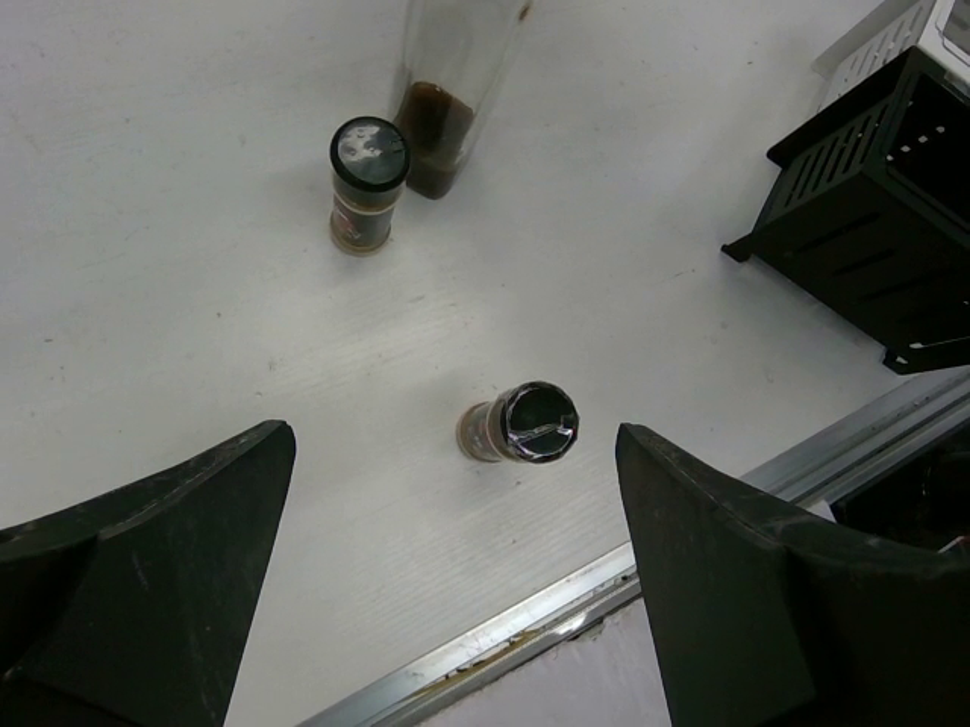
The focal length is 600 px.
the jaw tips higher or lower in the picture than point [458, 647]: higher
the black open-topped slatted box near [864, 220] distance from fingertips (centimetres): 35
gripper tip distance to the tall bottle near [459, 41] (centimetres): 20
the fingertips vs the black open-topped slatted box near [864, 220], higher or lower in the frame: lower
